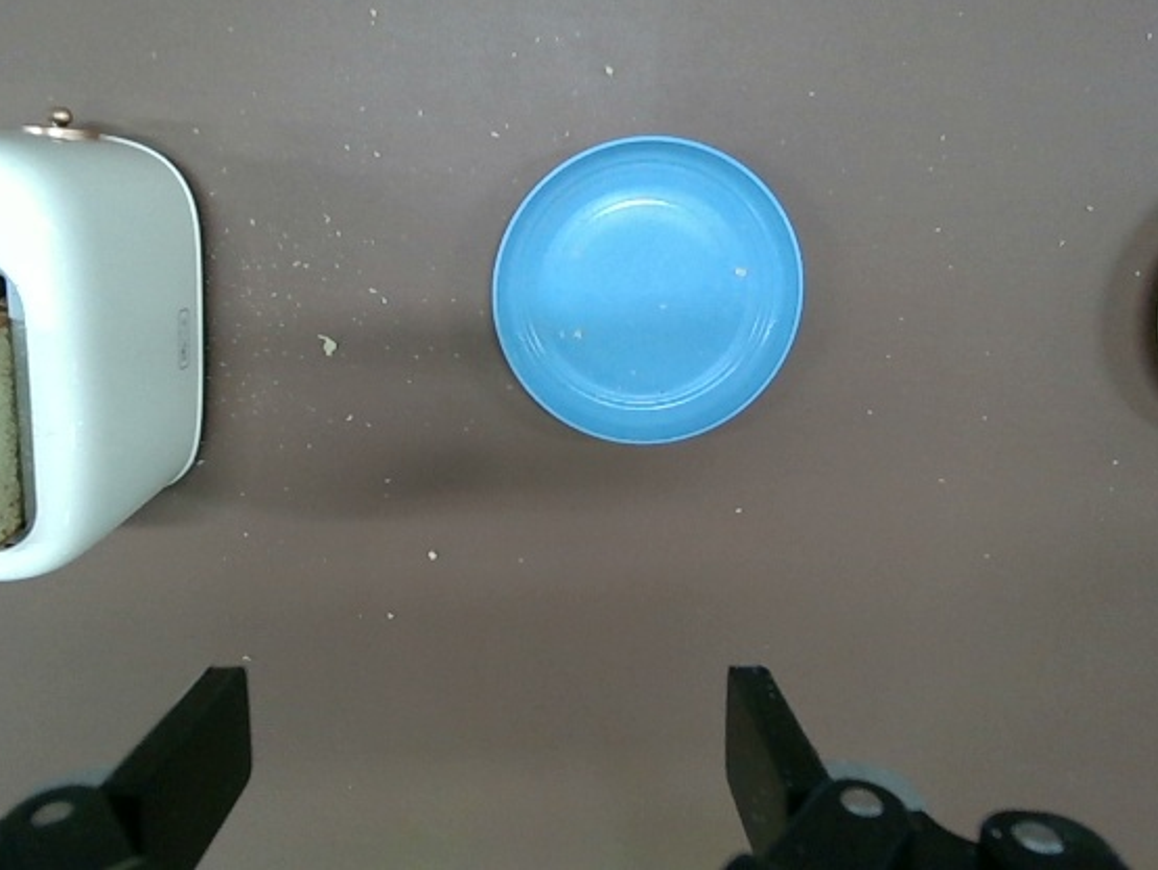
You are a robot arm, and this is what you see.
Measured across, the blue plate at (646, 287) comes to 19.9 cm.
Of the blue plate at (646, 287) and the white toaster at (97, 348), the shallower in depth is the white toaster.
